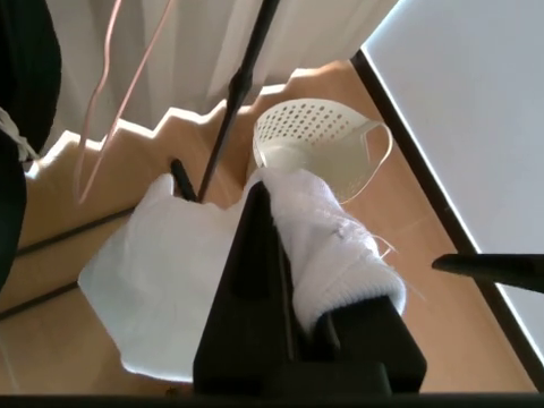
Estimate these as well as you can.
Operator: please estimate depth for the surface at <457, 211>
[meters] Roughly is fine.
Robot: The distance between the camera and the surface at <457, 211> comes out to 1.6 m.
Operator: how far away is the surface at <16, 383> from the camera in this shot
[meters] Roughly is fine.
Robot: The estimated depth of the surface at <16, 383> from the camera is 1.1 m.
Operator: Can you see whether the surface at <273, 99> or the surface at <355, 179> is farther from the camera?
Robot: Of the surface at <273, 99> and the surface at <355, 179>, the camera is farther from the surface at <273, 99>.
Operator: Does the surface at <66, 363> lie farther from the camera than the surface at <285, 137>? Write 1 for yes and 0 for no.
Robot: 0
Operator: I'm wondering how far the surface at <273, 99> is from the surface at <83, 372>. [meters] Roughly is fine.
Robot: The straight-line distance between the surface at <83, 372> and the surface at <273, 99> is 1.2 m.
